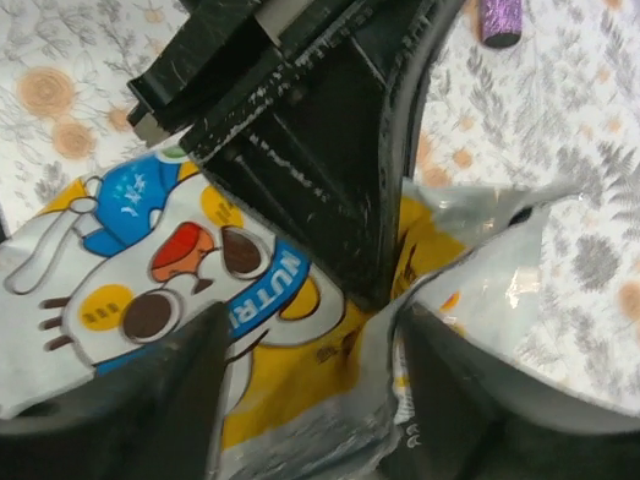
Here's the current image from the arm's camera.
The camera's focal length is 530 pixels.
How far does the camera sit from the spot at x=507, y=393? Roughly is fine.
It's 0.08 metres away.
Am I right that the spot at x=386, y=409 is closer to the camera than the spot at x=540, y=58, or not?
yes
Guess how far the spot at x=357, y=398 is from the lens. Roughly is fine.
About 0.18 metres.
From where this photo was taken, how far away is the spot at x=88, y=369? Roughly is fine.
Somewhere near 0.21 metres.
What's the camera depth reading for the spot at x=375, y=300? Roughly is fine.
It's about 0.18 metres away.
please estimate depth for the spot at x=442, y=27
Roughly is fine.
Roughly 0.13 metres from the viewpoint.
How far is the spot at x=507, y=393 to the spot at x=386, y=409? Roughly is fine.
About 0.10 metres, straight-line.
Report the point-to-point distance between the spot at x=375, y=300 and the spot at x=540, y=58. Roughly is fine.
approx 0.49 metres
